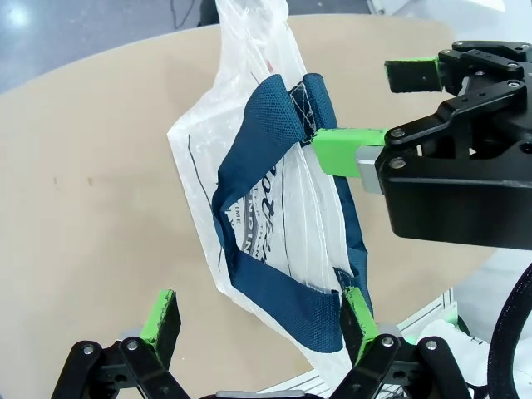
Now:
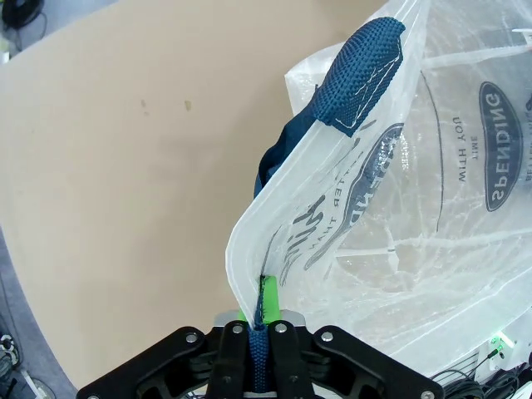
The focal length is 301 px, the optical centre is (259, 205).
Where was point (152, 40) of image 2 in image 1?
[59, 123]
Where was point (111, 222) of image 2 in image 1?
[37, 286]
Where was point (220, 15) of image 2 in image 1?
[115, 97]
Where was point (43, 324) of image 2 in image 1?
out of view
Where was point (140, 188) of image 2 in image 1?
[58, 257]
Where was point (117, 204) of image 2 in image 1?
[40, 271]
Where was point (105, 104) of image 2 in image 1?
[23, 183]
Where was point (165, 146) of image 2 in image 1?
[74, 220]
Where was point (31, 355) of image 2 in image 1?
out of view
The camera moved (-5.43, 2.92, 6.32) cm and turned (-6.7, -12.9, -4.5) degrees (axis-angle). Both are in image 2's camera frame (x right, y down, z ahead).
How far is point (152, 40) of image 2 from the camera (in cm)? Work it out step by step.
Same point in image 1: (59, 123)
Lens distortion: too large to triangulate
Estimated depth: about 32.4 cm
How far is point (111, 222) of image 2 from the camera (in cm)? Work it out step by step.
Same point in image 1: (37, 286)
Lens distortion: too large to triangulate
Estimated depth: about 35.9 cm
